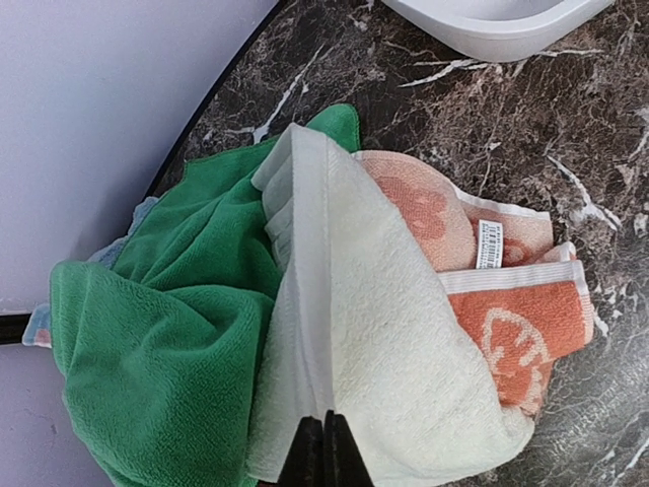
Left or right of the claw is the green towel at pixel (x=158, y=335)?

Relative to the end effector, the green towel at pixel (x=158, y=335) falls on the left.

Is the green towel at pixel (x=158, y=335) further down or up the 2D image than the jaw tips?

The green towel at pixel (x=158, y=335) is further up in the 2D image.

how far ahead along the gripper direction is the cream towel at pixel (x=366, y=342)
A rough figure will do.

Moving straight along its axis, the tool tip reaches the level of the cream towel at pixel (x=366, y=342) after 7 centimeters.

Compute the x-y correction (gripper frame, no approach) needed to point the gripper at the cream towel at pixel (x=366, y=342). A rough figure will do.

In gripper coordinates, pointing the fingers straight at the cream towel at pixel (x=366, y=342) calls for a shift of 2 centimeters right and 2 centimeters down.

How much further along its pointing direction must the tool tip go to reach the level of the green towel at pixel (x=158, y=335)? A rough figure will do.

Counting only the direction the gripper points, the green towel at pixel (x=158, y=335) is ahead of the jaw tips by 5 centimeters.

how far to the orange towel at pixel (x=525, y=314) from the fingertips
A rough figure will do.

Distance from the claw tips to the orange towel at pixel (x=525, y=314) is estimated at 13 centimeters.

